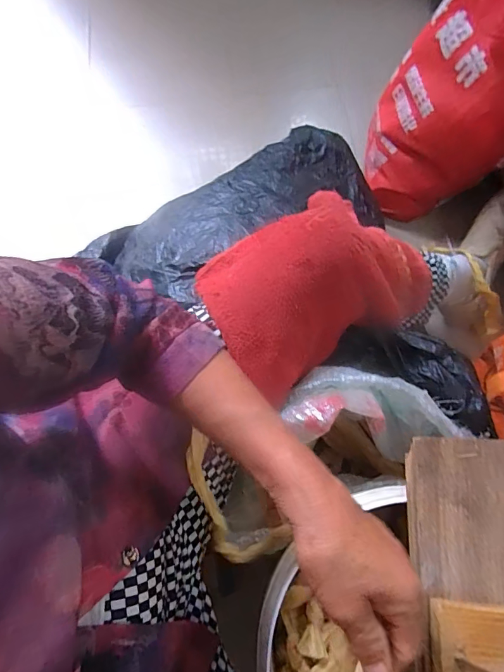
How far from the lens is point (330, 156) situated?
715 mm

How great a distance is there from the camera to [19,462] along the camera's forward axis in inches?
9.11

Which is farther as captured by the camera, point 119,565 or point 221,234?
point 221,234

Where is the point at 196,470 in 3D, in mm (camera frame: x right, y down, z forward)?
(-59, 146, 418)

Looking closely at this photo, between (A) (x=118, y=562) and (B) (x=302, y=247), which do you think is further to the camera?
(B) (x=302, y=247)

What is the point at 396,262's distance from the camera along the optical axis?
1.760 ft

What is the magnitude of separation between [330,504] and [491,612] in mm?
209

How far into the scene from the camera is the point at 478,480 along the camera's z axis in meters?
0.37

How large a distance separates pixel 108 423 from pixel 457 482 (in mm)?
351

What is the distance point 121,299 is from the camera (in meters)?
0.28

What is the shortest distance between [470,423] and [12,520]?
47.3 cm

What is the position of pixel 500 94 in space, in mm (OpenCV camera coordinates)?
(380, -366, 617)

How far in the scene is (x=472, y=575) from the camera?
13.36 inches

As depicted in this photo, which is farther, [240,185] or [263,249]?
[240,185]

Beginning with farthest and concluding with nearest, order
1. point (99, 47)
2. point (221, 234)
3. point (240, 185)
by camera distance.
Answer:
point (99, 47)
point (240, 185)
point (221, 234)

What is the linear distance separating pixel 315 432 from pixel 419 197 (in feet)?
1.96

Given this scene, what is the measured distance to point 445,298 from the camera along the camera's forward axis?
25.82 inches

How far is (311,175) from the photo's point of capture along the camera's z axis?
2.255 feet

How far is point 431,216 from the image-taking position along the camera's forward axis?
2.803 feet

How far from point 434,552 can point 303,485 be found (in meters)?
0.19

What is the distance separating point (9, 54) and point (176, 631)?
183.8 cm

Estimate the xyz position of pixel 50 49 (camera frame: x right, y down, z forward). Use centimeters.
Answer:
(-69.6, -98.8, 145.8)

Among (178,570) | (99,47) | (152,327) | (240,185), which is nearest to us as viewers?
(152,327)
